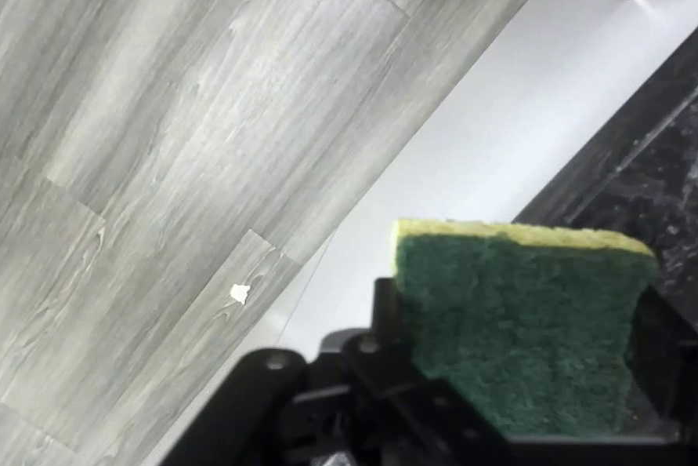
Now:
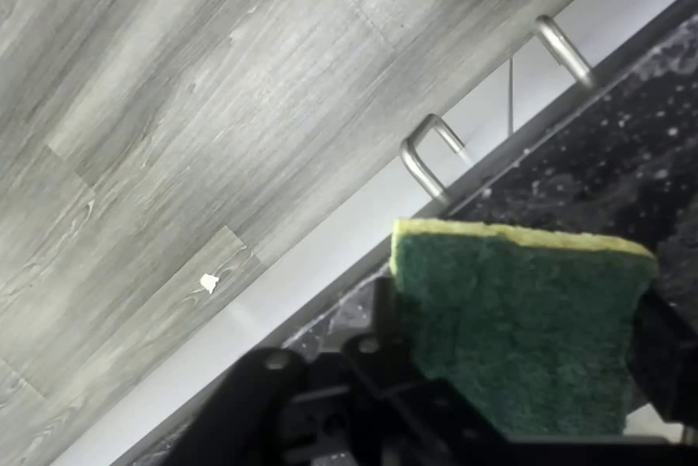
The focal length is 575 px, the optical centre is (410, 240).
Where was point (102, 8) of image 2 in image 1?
[88, 20]
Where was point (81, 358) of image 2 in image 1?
[111, 401]
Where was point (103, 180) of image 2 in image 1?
[111, 204]
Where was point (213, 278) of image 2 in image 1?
[244, 288]
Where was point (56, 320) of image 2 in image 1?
[78, 365]
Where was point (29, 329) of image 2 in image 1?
[50, 381]
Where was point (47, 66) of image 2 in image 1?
[35, 92]
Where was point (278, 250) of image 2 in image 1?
[309, 245]
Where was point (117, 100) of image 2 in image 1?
[116, 116]
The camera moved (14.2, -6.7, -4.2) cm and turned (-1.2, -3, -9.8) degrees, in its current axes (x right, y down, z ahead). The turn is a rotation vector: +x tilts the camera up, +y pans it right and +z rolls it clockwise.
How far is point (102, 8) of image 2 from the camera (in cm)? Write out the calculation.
In image 1: (88, 20)
Lens distortion: small
Corrected for the turn = (88, 20) rotated by (1.2, 3, 9.8) degrees = (166, -36)
Shift in x = 166 - 102 = 64 px
Pixels from centre = 166 - 410 = -244 px
Depth = (focal length * move right - pixels from centre * move ahead) / shift = (575 * 14.2 - (-244) * (-4.2)) / 64 = (8165 - 1024.8) / 64 = 7140.2 / 64 = 111.6 cm
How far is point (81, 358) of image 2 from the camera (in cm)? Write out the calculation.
In image 1: (111, 401)
Lens distortion: small
Corrected for the turn = (111, 401) rotated by (1.2, 3, 9.8) degrees = (128, 335)
Shift in x = 128 - 81 = 47 px
Pixels from centre = 128 - 410 = -282 px
Depth = (focal length * move right - pixels from centre * move ahead) / shift = (575 * 14.2 - (-282) * (-4.2)) / 47 = (8165 - 1184.4) / 47 = 6980.6 / 47 = 148.5 cm
